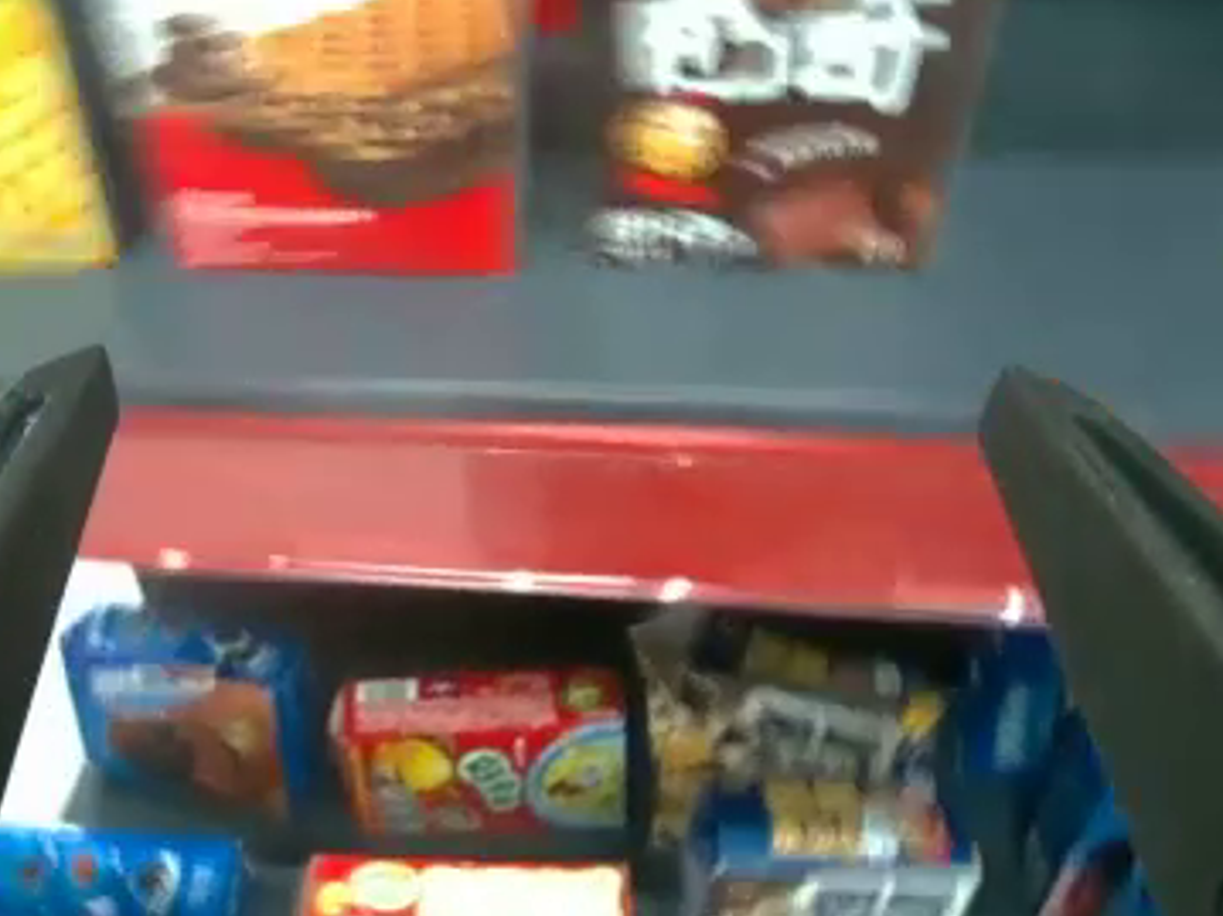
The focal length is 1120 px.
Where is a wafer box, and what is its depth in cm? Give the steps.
Location: (308, 39)
Edge pixels: (107, 52), (519, 52)
Span in pixels = 519 - 107 = 412 px
True span ≈ 10.3 cm
Distance from the camera = focal length * true span / span in pixels = 1120 * 10.3 / 412 = 28.0 cm
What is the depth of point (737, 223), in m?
0.297
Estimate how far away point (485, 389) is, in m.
0.271
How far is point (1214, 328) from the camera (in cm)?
27.9
